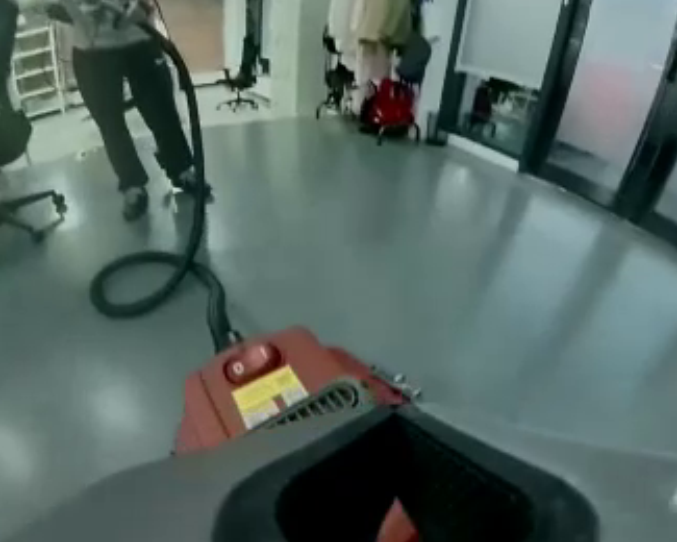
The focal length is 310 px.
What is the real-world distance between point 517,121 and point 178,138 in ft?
7.19

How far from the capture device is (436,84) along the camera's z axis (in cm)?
213.6

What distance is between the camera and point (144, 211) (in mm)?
1374

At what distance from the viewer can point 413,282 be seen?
1013 mm

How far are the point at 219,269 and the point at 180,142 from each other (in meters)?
0.74

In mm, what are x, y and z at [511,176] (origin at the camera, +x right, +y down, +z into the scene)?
(1164, -642, 1862)

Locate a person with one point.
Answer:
[115,26]

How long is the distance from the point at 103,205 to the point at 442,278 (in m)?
1.64

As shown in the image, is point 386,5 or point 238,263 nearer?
point 238,263

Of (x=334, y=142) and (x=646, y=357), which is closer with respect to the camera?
(x=646, y=357)

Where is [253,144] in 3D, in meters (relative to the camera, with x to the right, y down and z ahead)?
(-0.634, -0.899, 2.157)

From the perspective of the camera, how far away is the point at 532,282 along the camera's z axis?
100.3 cm

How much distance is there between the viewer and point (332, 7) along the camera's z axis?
2.10m

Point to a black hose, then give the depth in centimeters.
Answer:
[146,274], 103.4 centimeters

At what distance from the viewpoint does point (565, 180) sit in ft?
5.58

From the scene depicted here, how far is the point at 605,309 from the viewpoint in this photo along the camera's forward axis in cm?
87.1

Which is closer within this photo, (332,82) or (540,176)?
(540,176)

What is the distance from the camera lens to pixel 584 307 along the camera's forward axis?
0.89m

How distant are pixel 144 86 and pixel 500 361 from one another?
5.504 feet
